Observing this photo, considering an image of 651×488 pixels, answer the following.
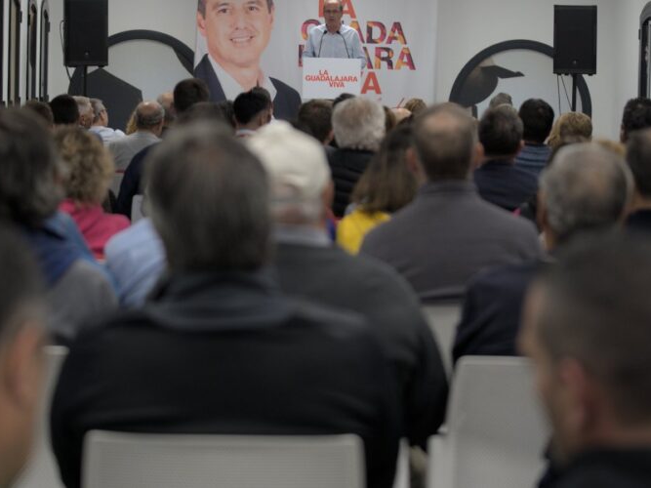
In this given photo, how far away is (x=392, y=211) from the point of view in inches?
171

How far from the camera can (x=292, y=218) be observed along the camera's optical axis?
273cm

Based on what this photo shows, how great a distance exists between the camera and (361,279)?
2745 millimetres

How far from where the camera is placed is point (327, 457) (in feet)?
6.58

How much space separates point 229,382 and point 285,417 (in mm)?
112

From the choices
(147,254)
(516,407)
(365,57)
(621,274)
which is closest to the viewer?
(621,274)

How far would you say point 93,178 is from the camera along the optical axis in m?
4.28

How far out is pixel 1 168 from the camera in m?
2.92

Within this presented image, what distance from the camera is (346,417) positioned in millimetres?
2251

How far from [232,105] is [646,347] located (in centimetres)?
635

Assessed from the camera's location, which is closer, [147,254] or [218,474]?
[218,474]

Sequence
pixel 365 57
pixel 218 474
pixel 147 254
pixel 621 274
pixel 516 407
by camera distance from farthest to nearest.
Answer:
pixel 365 57, pixel 147 254, pixel 516 407, pixel 218 474, pixel 621 274

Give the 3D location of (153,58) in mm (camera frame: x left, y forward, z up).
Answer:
(2159, 17057, 2338)

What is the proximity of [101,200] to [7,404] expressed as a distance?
3039 mm

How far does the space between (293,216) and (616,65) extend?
15.5 m

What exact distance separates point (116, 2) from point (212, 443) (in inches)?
615

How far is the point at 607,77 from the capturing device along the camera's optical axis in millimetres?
17709

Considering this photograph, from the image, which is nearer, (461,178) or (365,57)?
(461,178)

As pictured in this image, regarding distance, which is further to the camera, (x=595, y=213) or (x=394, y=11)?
(x=394, y=11)

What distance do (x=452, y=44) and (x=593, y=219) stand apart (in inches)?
585

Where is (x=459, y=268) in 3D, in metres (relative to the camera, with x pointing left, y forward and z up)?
(-0.35, 3.55, -0.06)

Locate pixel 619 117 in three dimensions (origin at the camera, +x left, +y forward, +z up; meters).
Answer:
(-3.72, 17.41, 1.60)

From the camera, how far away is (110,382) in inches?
86.5
